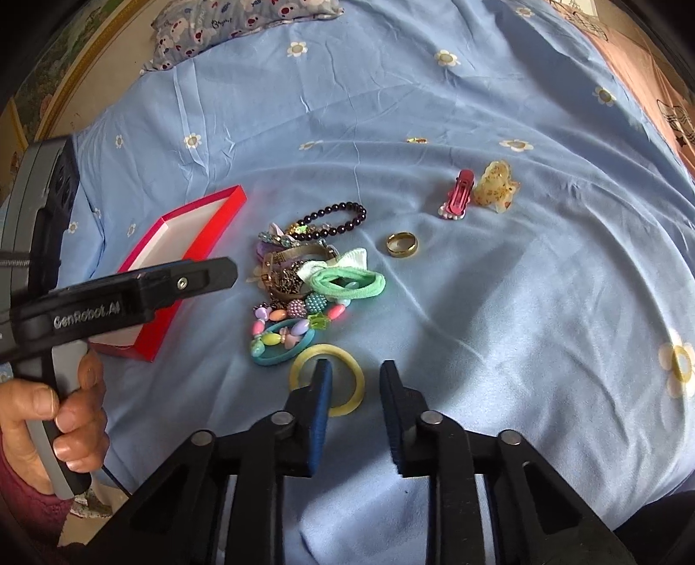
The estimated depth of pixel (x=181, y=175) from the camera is 20.1 inches.
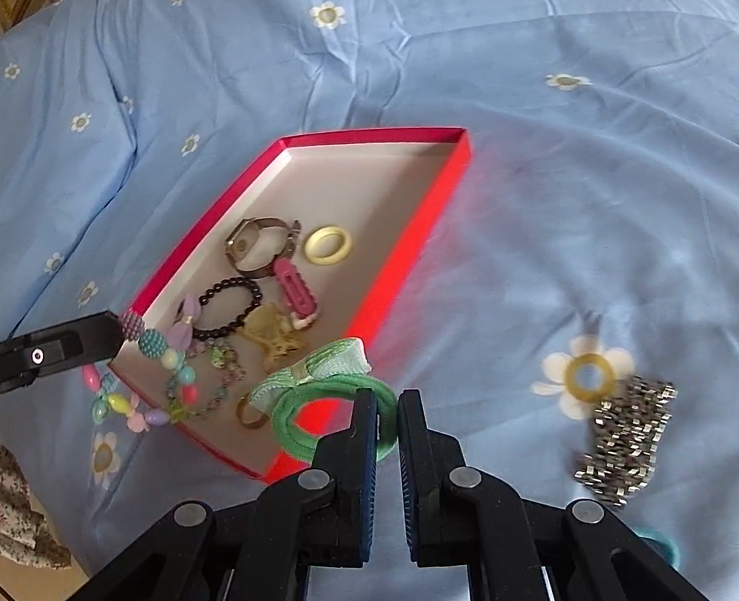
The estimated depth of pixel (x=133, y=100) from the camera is 26.8 inches.
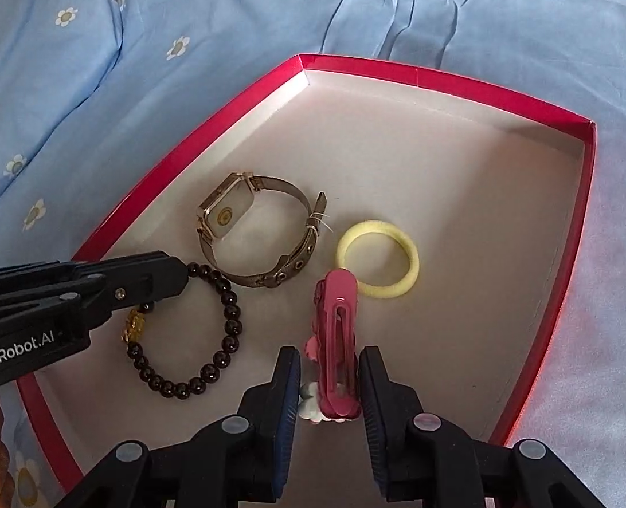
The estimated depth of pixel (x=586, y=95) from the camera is 6.4 inches.
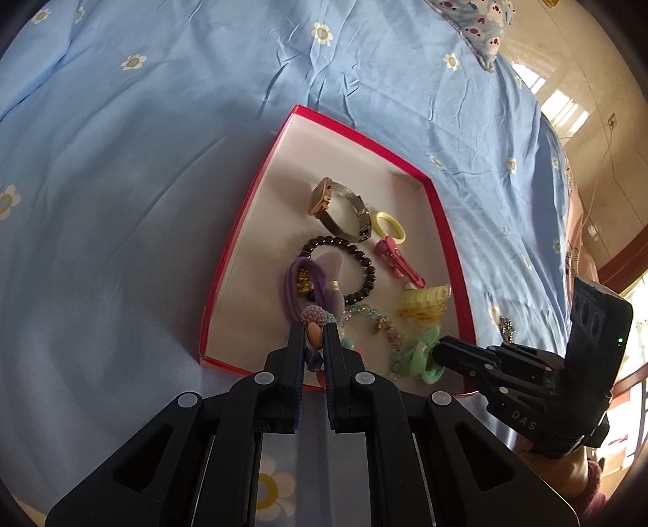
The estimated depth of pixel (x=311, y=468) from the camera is 4.3 inches.
